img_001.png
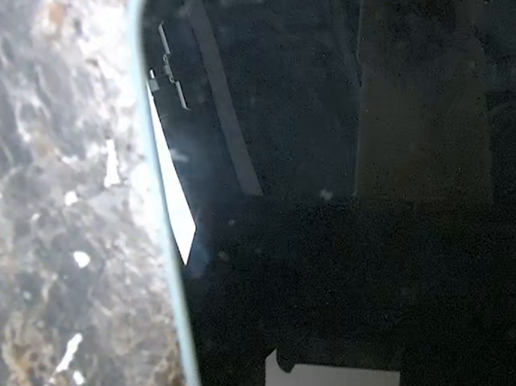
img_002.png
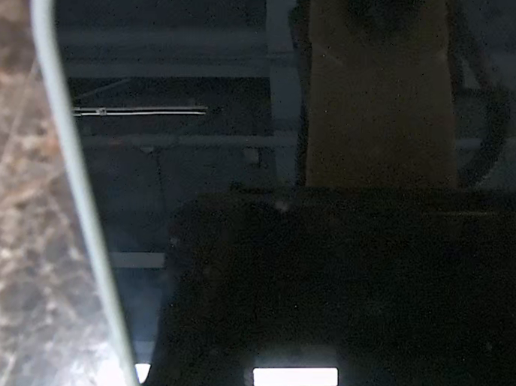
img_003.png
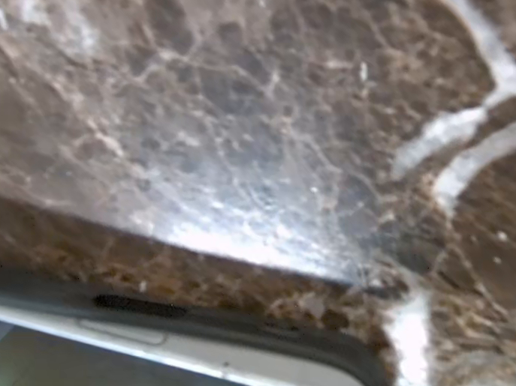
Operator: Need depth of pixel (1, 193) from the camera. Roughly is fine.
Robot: 122 mm.
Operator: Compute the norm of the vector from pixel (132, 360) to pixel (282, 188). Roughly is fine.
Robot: 42 mm.
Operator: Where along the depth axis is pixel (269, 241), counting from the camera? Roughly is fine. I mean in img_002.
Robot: 82 mm.
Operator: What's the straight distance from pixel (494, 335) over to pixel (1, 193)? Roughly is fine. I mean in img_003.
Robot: 106 mm.
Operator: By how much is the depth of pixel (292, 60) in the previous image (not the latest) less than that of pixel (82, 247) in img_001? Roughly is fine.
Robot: 35 mm.
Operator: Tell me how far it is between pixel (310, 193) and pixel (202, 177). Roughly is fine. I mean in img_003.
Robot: 22 mm.
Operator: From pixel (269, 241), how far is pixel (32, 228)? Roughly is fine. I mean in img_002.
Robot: 39 mm.
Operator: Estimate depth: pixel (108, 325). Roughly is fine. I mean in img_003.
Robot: 103 mm.
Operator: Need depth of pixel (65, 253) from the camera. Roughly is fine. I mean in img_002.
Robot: 93 mm.
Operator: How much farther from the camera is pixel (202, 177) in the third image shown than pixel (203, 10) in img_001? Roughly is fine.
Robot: 22 mm.
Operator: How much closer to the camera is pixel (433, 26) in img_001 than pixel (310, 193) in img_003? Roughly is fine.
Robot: 25 mm.
